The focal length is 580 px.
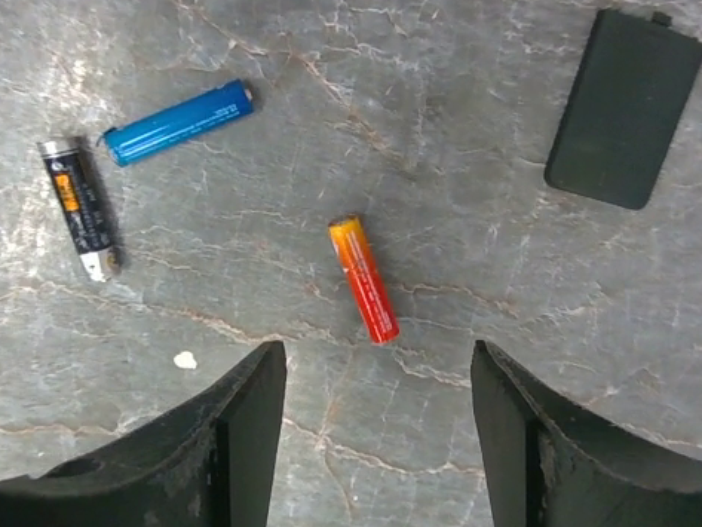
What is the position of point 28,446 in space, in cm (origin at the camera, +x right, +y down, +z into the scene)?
(-10.9, 6.2, 20.0)

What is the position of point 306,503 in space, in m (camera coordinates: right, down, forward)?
(-0.017, 0.090, 0.216)

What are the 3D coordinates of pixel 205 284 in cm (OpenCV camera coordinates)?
(-4.7, 0.7, 19.0)

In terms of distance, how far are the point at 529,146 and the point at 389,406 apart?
10.2cm

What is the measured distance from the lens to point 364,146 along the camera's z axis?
18.3 centimetres

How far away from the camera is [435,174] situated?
18.7cm

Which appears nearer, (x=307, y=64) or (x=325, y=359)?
(x=307, y=64)

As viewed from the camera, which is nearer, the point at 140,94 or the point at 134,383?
the point at 140,94

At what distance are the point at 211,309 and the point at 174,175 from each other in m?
0.044

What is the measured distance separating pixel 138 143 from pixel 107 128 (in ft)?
0.048

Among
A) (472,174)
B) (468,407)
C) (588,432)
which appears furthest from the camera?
(468,407)

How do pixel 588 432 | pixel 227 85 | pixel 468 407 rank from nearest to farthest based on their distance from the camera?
pixel 588 432 < pixel 227 85 < pixel 468 407

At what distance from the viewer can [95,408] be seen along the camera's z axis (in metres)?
0.198

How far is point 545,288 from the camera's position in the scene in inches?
7.94

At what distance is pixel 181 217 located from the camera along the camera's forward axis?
0.604ft

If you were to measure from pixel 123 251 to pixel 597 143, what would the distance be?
0.509ft

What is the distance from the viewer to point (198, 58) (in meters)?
0.172

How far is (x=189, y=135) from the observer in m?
0.171

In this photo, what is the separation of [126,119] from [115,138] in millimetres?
10

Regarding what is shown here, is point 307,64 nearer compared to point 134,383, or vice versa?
point 307,64

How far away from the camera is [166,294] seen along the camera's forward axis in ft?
0.624

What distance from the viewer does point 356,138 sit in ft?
0.599

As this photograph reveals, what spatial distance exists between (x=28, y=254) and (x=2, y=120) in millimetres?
40
